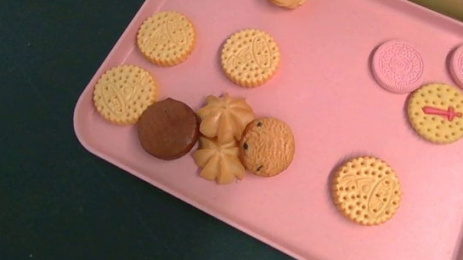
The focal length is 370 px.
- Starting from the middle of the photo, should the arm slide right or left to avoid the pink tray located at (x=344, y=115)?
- left
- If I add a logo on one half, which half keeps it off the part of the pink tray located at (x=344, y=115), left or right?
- left
